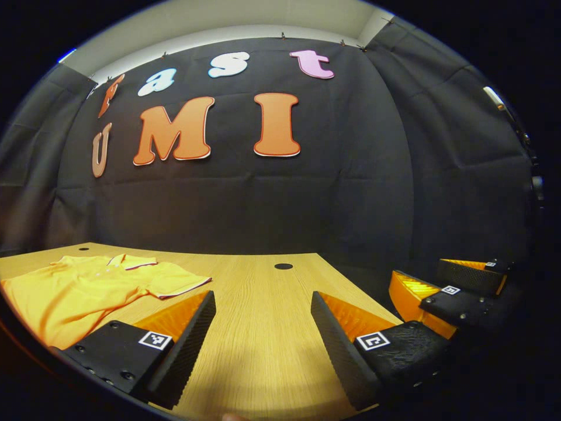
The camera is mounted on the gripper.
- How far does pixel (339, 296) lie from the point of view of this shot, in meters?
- 0.336 meters
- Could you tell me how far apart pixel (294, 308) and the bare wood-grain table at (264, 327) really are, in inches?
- 3.2 inches
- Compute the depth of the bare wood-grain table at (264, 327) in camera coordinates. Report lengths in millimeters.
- 236 millimeters
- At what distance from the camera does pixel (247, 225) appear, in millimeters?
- 657 millimeters
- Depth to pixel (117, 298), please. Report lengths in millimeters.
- 221 millimeters
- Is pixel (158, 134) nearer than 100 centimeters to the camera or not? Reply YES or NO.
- YES
